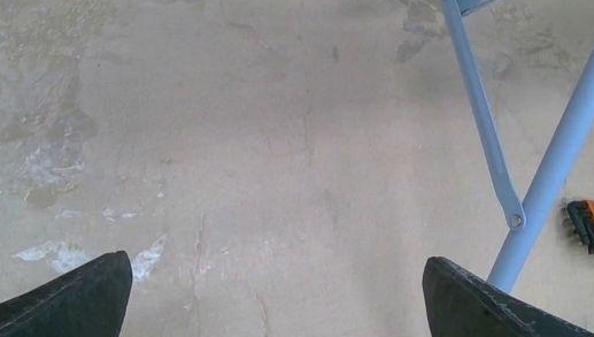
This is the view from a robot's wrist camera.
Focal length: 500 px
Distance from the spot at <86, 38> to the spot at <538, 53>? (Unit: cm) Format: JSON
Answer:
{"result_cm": 37.4}
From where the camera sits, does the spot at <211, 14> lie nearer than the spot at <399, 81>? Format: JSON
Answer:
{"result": true}
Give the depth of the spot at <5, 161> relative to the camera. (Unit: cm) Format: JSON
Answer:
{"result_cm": 25.5}
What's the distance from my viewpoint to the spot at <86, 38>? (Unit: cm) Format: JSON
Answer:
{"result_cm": 28.6}
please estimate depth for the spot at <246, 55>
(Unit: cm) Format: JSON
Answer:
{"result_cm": 32.5}
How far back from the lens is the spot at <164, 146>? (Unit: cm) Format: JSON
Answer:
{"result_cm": 29.1}
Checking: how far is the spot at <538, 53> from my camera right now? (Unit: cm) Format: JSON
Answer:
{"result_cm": 44.5}
